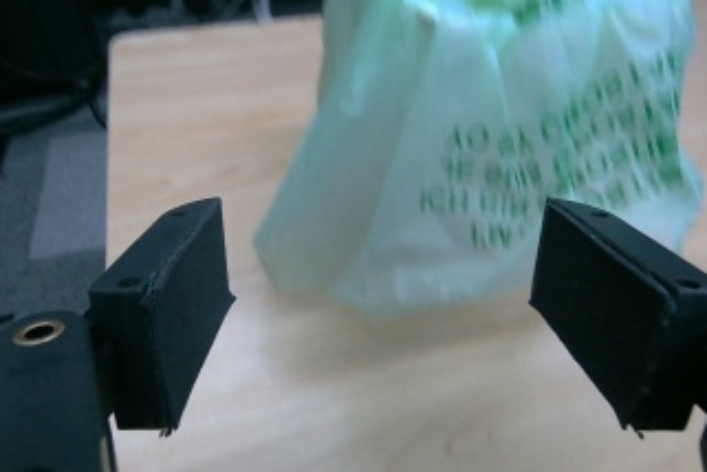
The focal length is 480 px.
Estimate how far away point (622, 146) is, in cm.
18.1
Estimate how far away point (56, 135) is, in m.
1.387
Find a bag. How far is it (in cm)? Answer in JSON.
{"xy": [503, 65], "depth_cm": 16.4}
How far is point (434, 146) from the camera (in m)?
0.170
